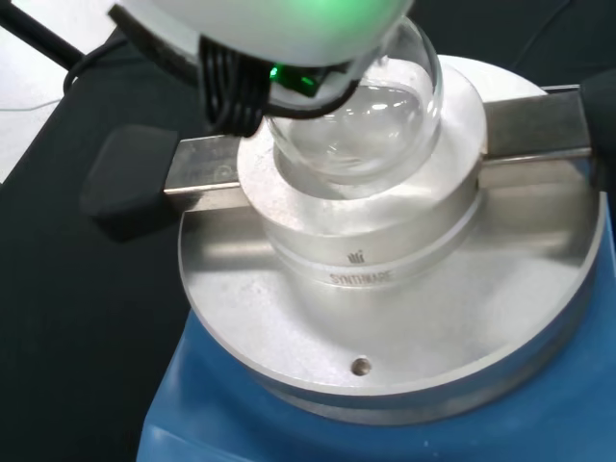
Input: Give a pixel on the flask, and its distance along the optical axis in cm.
Output: column 359, row 126, 15.7 cm
Input: From where this photo was taken, how far away is the surface at column 500, row 243?
Output: approximately 17.8 cm
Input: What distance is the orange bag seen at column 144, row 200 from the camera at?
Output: not in the image
Input: If you measured straight from the surface at column 494, row 30 to the surface at column 77, row 166 with a ruler, what would you get?
Output: approximately 28.4 cm
